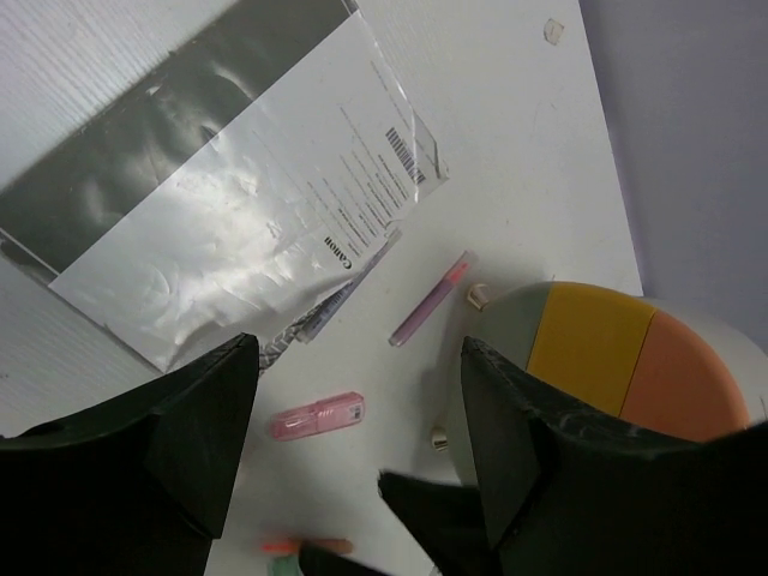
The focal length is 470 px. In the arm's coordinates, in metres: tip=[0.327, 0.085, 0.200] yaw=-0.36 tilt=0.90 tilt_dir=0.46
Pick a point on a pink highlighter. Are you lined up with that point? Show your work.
Pink highlighter: pixel (334, 413)
Where the gripper would land if lowered straight down: (173, 259)
Offset right in the image: about 0.118 m
Offset up in the image: about -0.152 m
Image right, in the arm's axes = (cos(yaw), sin(yaw)) = (cos(-0.36), sin(-0.36)) = (0.936, -0.352)
Image up, in the arm's axes = (-sin(yaw), cos(yaw)) = (0.352, 0.936)
Move = offset right * image right + offset up * image up = 0.118 * (0.936, -0.352) + (-0.152) * (0.352, 0.936) = (0.057, -0.184) m
Goal = tip + move = (0.327, 0.085) + (0.057, -0.184) = (0.384, -0.099) m
Distance to move = sqrt(0.057^2 + (-0.184)^2) = 0.193 m
Lined up (within 0.02 m)? 0.193 >= 0.02, so no
